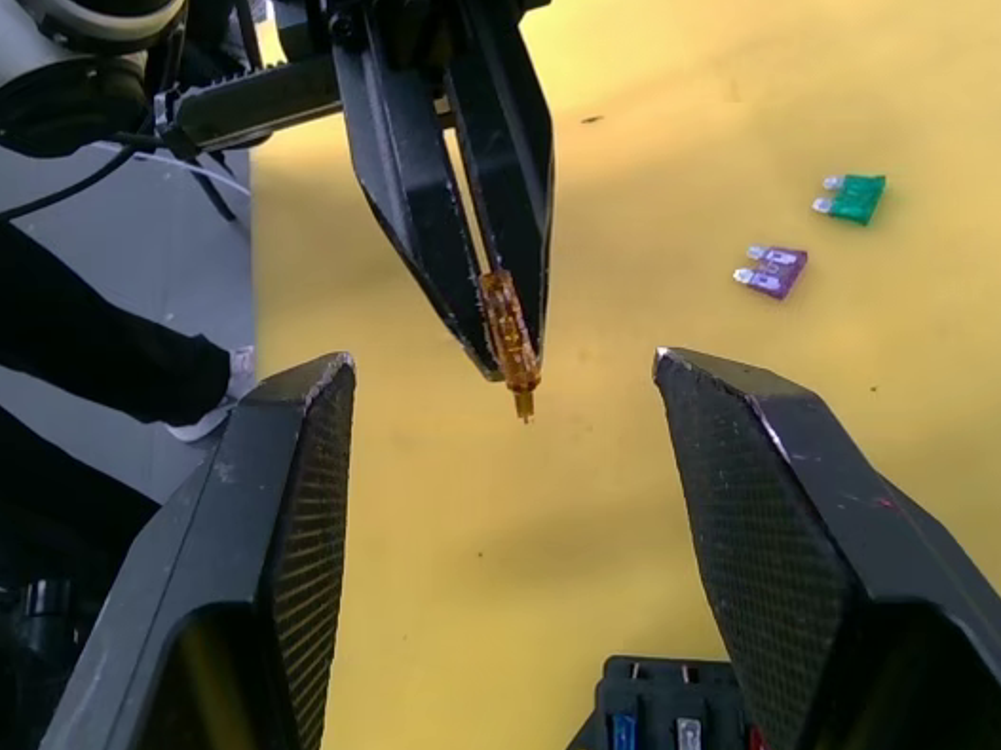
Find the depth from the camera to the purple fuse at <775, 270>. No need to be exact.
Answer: Maybe 24 centimeters.
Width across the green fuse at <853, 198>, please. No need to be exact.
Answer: That'd be about 2 centimeters.
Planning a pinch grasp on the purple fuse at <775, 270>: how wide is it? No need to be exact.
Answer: roughly 2 centimeters
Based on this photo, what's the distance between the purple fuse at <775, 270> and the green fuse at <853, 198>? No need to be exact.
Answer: Roughly 4 centimeters.
